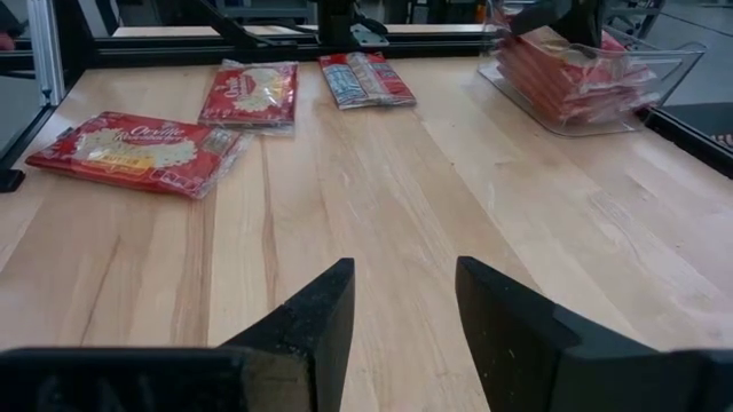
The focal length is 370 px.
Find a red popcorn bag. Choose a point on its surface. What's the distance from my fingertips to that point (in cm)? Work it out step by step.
Where the fingertips would meet: pixel (405, 271), depth ≈ 10.9 cm
Red popcorn bag: pixel (135, 152), depth ≈ 34.2 cm
Ahead = object depth - fingertip depth = 34.2 - 10.9 = 23.3 cm
Right of the fingertips ≈ -22.7 cm
Down from the fingertips ≈ -7.0 cm
Total distance = √(ahead² + right² + down²) = √(23.3² + (-22.7)² + (-7.0)²) = 33.3 cm
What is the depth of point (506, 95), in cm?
52.1
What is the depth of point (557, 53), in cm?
42.2
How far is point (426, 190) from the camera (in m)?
0.353
